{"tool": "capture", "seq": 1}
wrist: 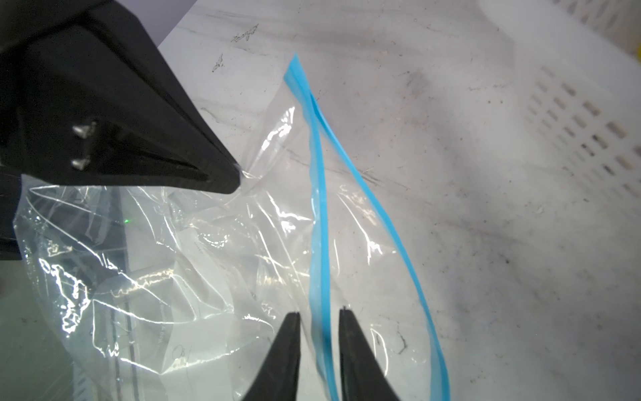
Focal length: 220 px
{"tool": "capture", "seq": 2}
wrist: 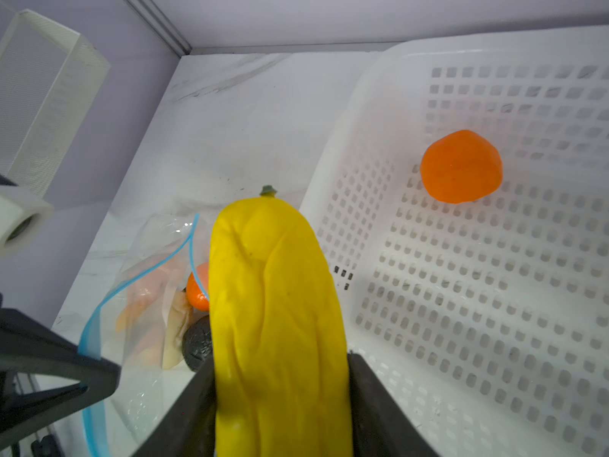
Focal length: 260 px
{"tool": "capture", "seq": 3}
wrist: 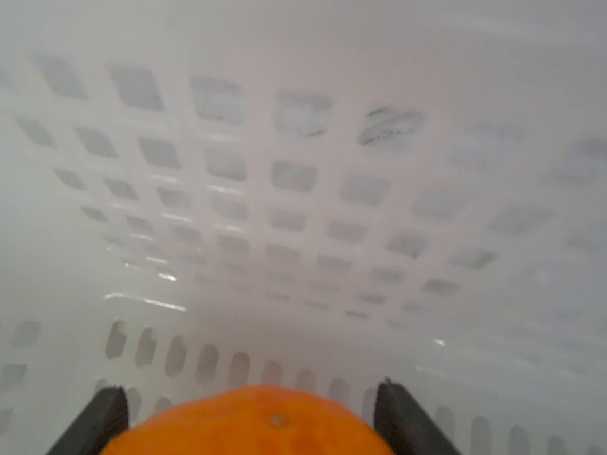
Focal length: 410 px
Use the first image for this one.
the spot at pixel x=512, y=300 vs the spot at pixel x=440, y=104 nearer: The spot at pixel x=512, y=300
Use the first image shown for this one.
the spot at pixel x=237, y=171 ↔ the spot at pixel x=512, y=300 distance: 180 mm
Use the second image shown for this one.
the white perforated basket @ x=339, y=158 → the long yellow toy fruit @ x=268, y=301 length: 157 mm
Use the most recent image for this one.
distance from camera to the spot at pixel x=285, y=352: 128 mm
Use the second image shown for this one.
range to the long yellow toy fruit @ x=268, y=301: 78 mm
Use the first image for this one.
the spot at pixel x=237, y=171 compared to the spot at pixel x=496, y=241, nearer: The spot at pixel x=237, y=171
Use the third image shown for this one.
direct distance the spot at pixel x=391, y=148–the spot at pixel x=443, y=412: 98 mm
